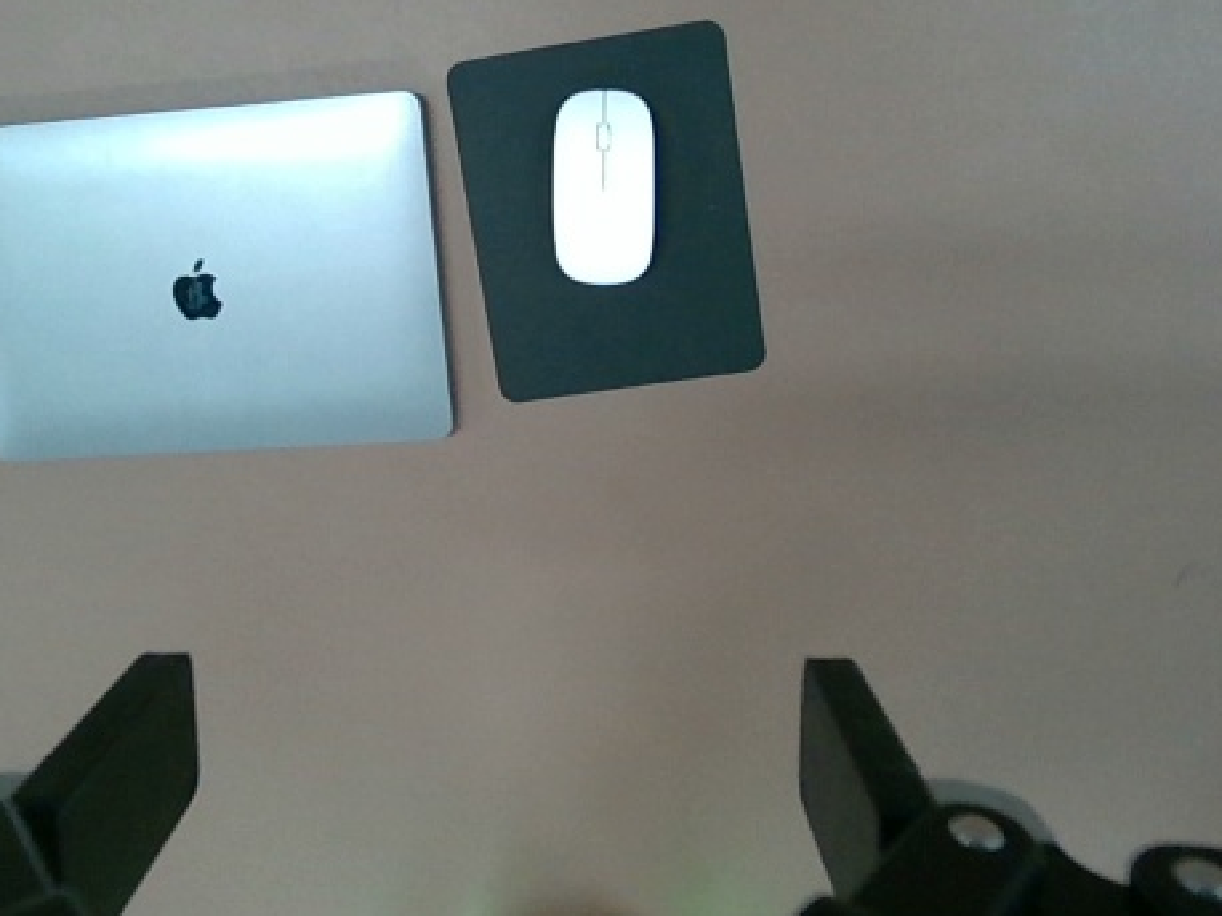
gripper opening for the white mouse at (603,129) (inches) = 2.3
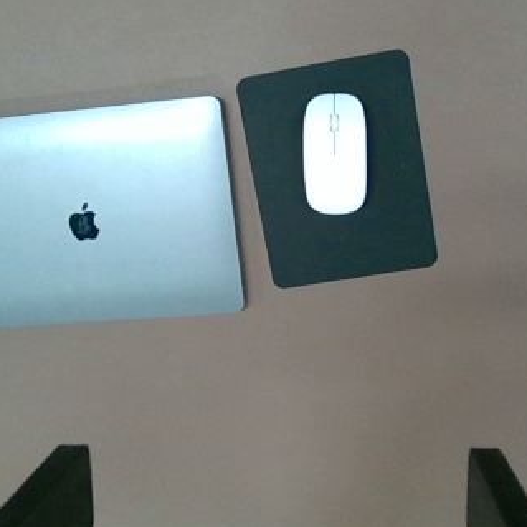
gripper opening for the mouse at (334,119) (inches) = 2.3
